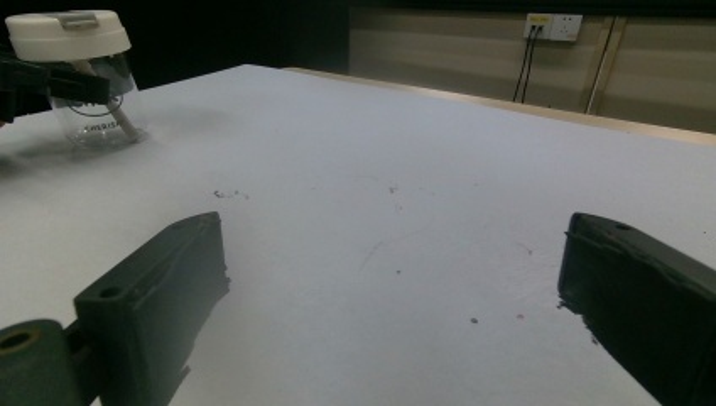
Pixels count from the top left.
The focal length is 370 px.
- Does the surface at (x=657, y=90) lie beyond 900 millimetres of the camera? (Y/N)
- Y
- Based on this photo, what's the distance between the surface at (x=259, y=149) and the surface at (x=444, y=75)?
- 1357 millimetres
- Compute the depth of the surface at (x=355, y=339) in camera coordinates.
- 163 millimetres
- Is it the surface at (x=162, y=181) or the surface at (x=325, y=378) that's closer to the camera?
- The surface at (x=325, y=378)
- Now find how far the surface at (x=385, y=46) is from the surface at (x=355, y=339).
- 1623 millimetres
